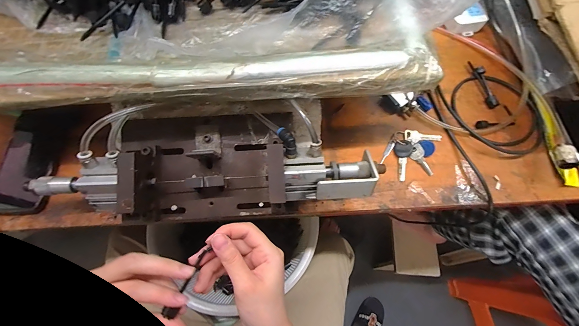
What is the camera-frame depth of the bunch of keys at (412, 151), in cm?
43.0
